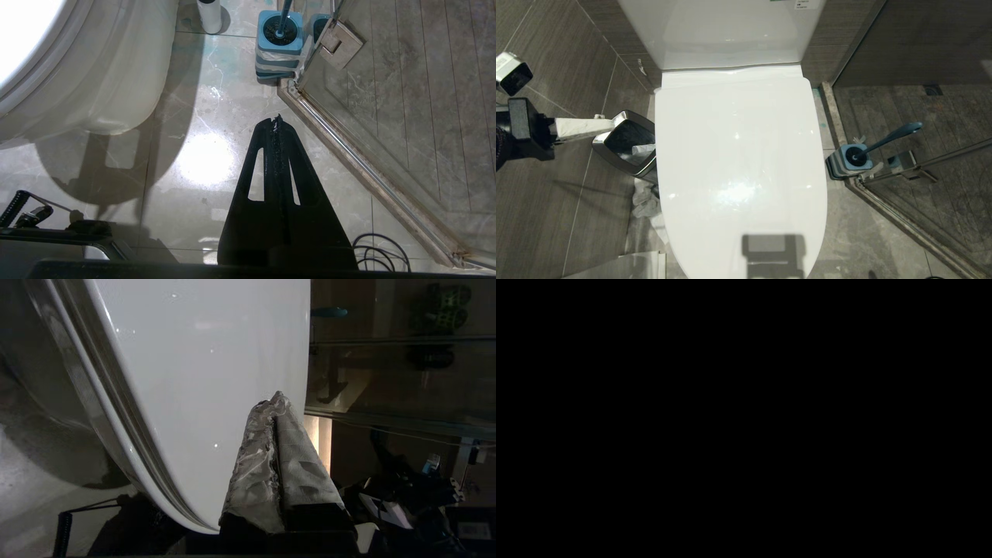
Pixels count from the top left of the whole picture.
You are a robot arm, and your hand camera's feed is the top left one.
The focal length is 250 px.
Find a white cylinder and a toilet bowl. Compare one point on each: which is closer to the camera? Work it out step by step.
White cylinder: pixel (210, 14), depth: about 66.5 cm
Toilet bowl: pixel (96, 78), depth: about 37.0 cm
Depths: 37.0 < 66.5
Closer: toilet bowl
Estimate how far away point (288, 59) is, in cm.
54.0
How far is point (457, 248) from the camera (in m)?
0.571
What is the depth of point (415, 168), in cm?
51.6
